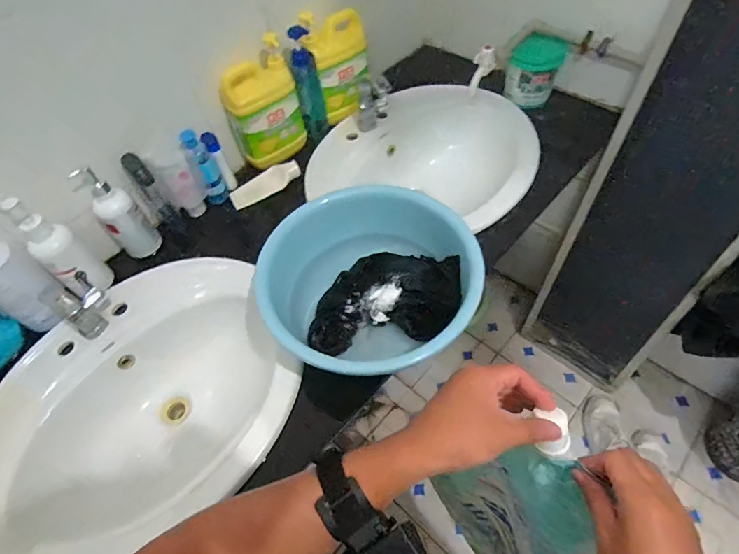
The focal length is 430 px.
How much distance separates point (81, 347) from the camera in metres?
0.739

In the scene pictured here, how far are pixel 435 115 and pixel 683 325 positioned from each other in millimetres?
793

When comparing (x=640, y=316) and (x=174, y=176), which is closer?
(x=174, y=176)

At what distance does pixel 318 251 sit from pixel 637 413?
1202 mm

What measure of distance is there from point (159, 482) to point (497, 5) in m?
1.326

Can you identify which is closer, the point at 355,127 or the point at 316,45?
the point at 316,45

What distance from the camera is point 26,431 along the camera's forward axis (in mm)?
660

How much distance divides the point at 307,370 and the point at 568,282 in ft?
3.097

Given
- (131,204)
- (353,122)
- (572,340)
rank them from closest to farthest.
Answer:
(131,204), (353,122), (572,340)

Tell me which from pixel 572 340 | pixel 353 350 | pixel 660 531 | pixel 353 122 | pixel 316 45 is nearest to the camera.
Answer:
pixel 660 531

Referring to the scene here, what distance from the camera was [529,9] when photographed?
3.644 ft

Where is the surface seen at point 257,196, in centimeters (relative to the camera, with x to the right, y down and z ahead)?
(-24.0, -17.3, 92.5)

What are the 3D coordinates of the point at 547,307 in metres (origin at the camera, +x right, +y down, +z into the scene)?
(0.566, 0.097, 1.366)

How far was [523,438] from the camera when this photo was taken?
350mm

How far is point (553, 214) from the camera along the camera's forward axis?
126.9 cm

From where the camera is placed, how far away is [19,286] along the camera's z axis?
0.708 metres

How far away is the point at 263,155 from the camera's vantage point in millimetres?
916

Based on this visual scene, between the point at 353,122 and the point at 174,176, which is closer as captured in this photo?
the point at 174,176

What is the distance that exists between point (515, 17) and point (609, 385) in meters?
1.101

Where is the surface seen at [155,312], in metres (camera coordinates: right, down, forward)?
(-0.390, 0.064, 0.780)

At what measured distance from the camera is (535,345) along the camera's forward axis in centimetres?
145.7

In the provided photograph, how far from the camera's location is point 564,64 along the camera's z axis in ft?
3.236

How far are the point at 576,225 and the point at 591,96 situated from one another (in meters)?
0.314
